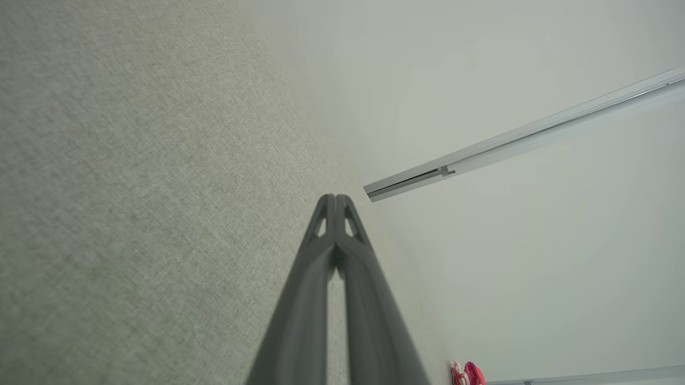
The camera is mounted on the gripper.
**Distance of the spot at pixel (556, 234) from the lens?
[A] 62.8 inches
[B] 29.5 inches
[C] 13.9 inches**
[B] 29.5 inches

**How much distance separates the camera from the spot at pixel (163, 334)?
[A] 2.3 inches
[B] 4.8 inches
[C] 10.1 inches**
[B] 4.8 inches

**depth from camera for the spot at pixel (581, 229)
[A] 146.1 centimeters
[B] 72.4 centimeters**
[B] 72.4 centimeters

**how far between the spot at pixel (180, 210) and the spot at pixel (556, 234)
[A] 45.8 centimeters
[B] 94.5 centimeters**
[B] 94.5 centimeters

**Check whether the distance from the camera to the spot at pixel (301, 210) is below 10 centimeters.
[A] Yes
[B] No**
[B] No

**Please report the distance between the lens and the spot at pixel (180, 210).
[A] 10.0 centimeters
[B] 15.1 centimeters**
[B] 15.1 centimeters

